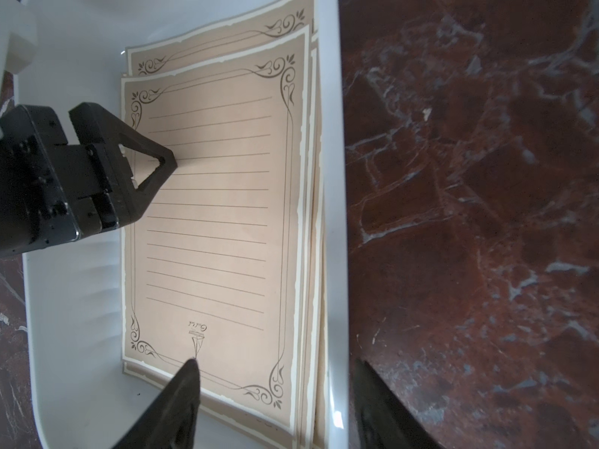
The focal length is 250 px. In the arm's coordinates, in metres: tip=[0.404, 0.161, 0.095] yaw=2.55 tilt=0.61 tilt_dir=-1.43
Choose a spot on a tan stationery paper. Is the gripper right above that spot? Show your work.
Tan stationery paper: at (218, 275)
Going straight down, the gripper lands at: (325, 307)
Offset right in the picture ≈ -0.088 m
Offset up in the picture ≈ 0.011 m
Picture right, in the arm's axes = (cos(yaw), sin(yaw)) = (cos(2.55), sin(2.55)) = (-0.830, 0.558)
Picture up, in the arm's axes = (-sin(yaw), cos(yaw)) = (-0.558, -0.830)
Move = offset right · picture right + offset up · picture up = -0.088 · (-0.830, 0.558) + 0.011 · (-0.558, -0.830) = (0.067, -0.058) m
New position = tip + move = (0.404, 0.161) + (0.067, -0.058) = (0.471, 0.103) m
Length of the move = √(0.067² + (-0.058)²) = 0.089 m
Lined up (within 0.02 m)? 0.089 ≥ 0.02, so no
